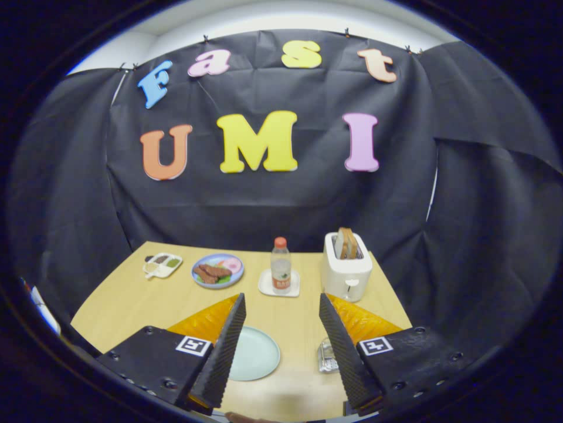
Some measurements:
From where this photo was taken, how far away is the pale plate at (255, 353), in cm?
33.0 cm
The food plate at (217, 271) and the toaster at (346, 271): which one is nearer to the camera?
the toaster
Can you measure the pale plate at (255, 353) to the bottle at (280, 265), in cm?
29.5 cm
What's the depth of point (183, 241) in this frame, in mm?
918 mm
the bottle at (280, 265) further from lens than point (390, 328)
yes
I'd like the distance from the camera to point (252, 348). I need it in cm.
34.5 cm
